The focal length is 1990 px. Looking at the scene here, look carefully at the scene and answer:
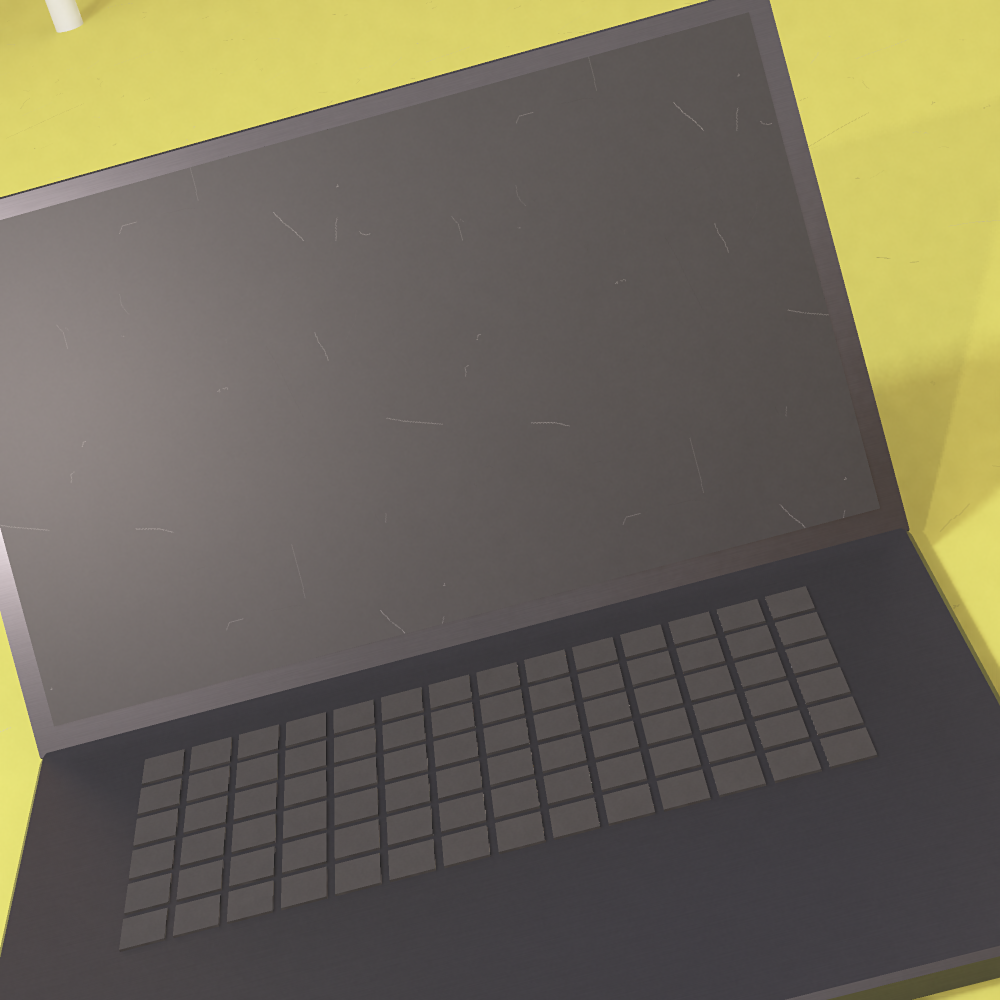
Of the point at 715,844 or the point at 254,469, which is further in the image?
the point at 254,469

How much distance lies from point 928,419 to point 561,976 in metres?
0.360

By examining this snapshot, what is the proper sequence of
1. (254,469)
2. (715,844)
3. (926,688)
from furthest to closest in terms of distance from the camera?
(254,469), (926,688), (715,844)

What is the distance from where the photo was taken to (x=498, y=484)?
78.3cm

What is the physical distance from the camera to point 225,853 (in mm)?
706

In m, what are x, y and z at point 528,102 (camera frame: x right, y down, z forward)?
(0.011, -0.156, 0.778)

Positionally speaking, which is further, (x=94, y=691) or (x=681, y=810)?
(x=94, y=691)

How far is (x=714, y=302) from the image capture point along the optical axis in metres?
0.777

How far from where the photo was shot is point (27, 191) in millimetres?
789

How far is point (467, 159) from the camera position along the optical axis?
2.559ft

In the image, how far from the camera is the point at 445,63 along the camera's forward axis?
154.0 cm

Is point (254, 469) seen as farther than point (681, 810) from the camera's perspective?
Yes

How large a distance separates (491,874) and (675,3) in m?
1.009

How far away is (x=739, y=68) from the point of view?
774mm

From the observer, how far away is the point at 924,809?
2.070ft

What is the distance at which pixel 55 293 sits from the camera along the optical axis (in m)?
0.789

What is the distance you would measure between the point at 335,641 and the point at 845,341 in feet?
0.762

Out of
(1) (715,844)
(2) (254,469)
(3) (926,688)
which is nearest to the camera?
(1) (715,844)

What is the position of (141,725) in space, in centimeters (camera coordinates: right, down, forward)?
(-14.3, 9.0, 79.2)

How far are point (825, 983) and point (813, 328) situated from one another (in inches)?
11.37

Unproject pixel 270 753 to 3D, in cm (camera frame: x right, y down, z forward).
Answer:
(-8.7, 9.6, 75.3)

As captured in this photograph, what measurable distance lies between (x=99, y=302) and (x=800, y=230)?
0.277m

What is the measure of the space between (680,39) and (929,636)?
25.1cm
